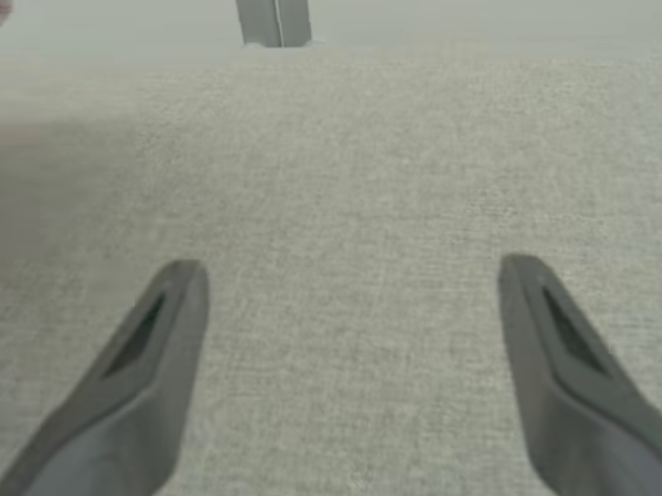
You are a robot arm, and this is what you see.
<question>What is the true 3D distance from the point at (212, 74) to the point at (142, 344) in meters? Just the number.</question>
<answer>0.308</answer>
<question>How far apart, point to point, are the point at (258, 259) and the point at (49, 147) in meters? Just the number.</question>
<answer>0.135</answer>
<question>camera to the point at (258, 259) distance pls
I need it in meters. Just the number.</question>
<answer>0.243</answer>
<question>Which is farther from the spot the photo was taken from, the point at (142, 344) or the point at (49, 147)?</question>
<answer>point at (49, 147)</answer>
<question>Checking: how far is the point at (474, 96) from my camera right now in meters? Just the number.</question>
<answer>0.329</answer>
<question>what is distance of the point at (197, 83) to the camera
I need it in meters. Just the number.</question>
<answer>0.366</answer>
